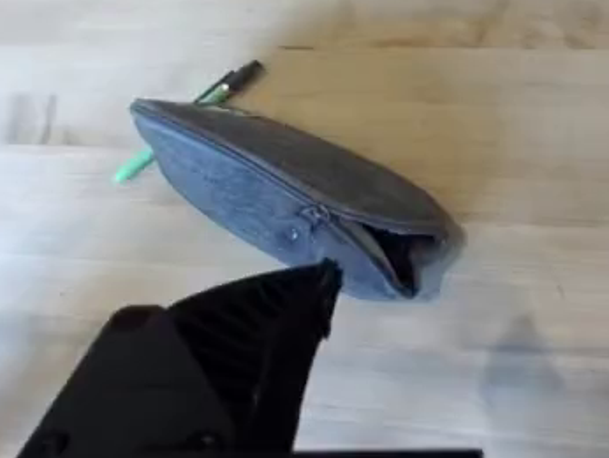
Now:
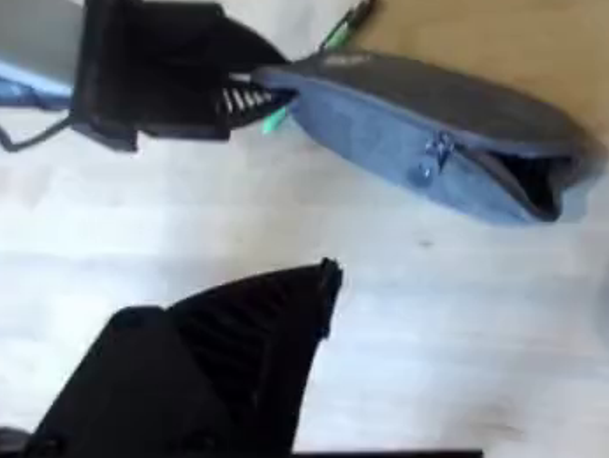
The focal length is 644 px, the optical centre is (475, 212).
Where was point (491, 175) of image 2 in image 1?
[361, 247]
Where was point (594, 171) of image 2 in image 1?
[452, 253]
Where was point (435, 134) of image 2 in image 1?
[311, 202]
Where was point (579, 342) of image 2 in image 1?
[426, 412]
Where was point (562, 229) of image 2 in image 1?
[420, 306]
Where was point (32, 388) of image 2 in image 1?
out of view
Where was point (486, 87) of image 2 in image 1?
[362, 164]
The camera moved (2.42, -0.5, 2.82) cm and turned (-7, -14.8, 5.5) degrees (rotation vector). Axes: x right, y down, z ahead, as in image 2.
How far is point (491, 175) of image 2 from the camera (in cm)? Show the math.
Match in image 1: (361, 247)
Lens distortion: small
Corrected for the turn = (361, 247) rotated by (7, 14.8, -5.5) degrees = (529, 171)
Shift in x = 529 − 491 = 38 px
Pixels from centre = 529 − 475 = 54 px
Depth = (focal length × move right − pixels from centre × move ahead) ÷ shift = (644 × 2.42 − 54 × 2.82) ÷ 38 = (1558.48 − 152.28) ÷ 38 = 1406.2 ÷ 38 = 37.0 cm
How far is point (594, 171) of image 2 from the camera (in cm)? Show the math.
Match in image 1: (452, 253)
Lens distortion: small
Corrected for the turn = (452, 253) rotated by (7, 14.8, -5.5) degrees = (621, 168)
Shift in x = 621 − 594 = 27 px
Pixels from centre = 621 − 475 = 146 px
Depth = (focal length × move right − pixels from centre × move ahead) ÷ shift = (644 × 2.42 − 146 × 2.82) ÷ 27 = (1558.48 − 411.72) ÷ 27 = 1146.76 ÷ 27 = 42.5 cm
